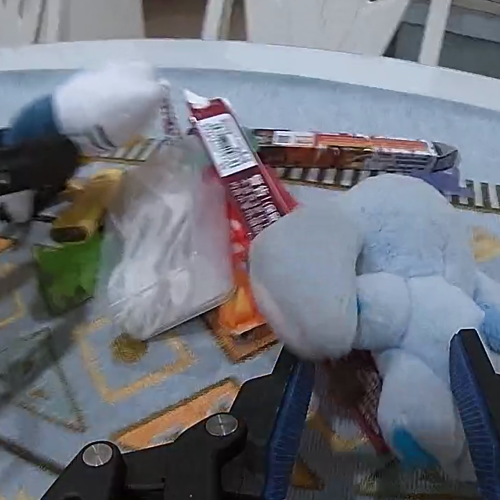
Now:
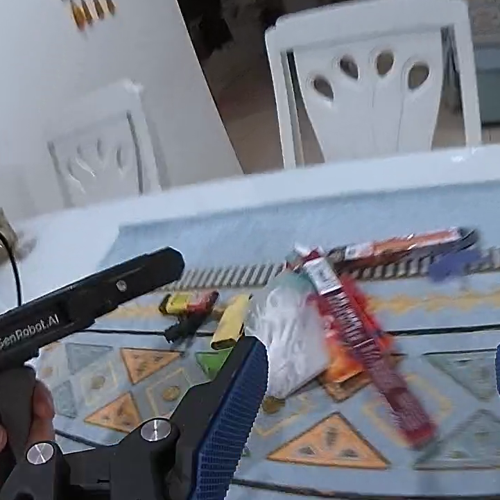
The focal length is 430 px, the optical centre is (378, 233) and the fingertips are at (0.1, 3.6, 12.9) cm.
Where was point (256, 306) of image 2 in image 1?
[130, 186]
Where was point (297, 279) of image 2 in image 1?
[191, 149]
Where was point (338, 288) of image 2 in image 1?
[251, 168]
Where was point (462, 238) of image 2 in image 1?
[437, 157]
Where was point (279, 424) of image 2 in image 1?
[136, 383]
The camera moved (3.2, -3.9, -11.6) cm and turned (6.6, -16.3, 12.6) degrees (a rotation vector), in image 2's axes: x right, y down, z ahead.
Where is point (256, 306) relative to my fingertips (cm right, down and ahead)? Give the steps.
In image 1: (130, 186)
Lens distortion: too large to triangulate
Depth ~ 35.3 cm
Right of the camera ~ -10.4 cm
Down from the camera ~ 6.3 cm
Offset = (right, down, depth) - fingertips = (-10.4, 6.3, 35.3) - (0.1, 3.6, 12.9) = (-10.5, 2.7, 22.4) cm
Between the fingers? no
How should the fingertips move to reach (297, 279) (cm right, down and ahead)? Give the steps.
In image 1: (191, 149)
Lens distortion: large, but it mostly cancels out here
Corrected for the turn = (191, 149) rotated by (-6.6, 16.3, -12.6) degrees = (317, 230)
Shift in y = 230 - 279 = -49 px
Pixels from centre = 230 - 233 = -3 px
Depth = (focal length * move down - pixels from centre * move ahead) / shift = (430 * (-3.9) - (-3) * (-11.6)) / (-49) = (-1677 - 34.8) / (-49) = -1711.8 / (-49) = 34.9 cm
Right of the camera = (x - centre x) * depth / focal length = (297 - 378) * 34.9 / 430 = -6.6 cm
Down from the camera = (y - centre y) * depth / focal length = (279 - 233) * 34.9 / 430 = 3.7 cm
Offset = (right, down, depth) - fingertips = (-6.6, 3.7, 34.9) - (0.1, 3.6, 12.9) = (-6.7, 0.1, 22.0) cm
Between the fingers? no
